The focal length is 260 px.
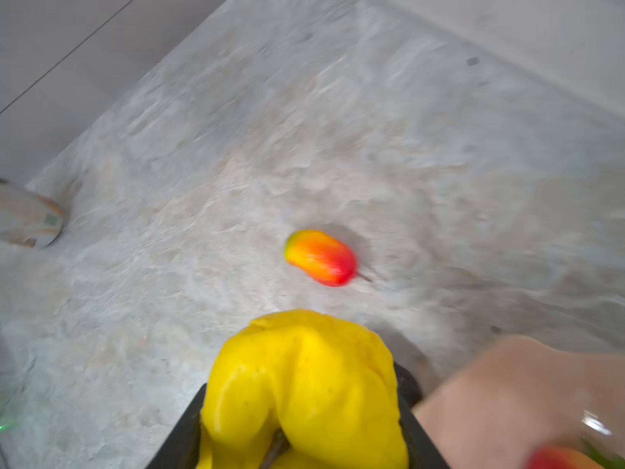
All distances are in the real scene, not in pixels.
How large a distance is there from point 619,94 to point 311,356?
0.431m

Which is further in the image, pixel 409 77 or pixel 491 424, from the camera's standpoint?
pixel 409 77

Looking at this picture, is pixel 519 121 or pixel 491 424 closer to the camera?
pixel 491 424

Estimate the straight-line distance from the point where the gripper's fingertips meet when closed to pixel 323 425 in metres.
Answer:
0.032

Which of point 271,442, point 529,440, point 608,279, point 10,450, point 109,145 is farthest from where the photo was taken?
point 109,145

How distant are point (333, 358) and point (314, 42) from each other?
449 millimetres

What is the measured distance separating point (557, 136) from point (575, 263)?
0.137 m

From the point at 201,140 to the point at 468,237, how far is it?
364 mm

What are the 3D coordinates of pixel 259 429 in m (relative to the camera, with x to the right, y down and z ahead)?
(-0.013, 0.046, 0.065)

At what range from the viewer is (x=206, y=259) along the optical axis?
32.2cm

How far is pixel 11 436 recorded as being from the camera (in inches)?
11.57

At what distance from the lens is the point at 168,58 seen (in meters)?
0.446

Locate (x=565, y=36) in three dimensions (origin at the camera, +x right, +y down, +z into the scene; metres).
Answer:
(0.280, -0.205, 0.299)

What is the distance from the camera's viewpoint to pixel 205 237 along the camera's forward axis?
0.332m

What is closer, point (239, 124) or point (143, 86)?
point (239, 124)

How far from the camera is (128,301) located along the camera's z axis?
32.3 cm

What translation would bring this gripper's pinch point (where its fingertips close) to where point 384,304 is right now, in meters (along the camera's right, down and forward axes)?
(0.076, 0.015, 0.181)

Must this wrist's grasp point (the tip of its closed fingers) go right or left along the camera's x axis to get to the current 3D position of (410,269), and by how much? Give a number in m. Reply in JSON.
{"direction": "right", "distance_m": 0.105}

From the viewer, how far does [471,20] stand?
0.341 m

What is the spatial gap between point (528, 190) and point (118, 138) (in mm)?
555

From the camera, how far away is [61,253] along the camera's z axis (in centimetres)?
36.2

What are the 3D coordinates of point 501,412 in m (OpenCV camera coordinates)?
(0.168, 0.148, 0.226)

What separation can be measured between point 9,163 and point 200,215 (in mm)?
363

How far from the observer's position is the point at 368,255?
29.2 centimetres

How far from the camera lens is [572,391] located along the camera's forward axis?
0.221m

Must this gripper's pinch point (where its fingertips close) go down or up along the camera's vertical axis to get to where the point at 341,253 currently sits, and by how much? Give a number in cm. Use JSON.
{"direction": "up", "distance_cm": 3.5}

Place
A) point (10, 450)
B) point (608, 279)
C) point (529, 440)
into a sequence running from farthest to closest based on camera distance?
point (10, 450)
point (608, 279)
point (529, 440)
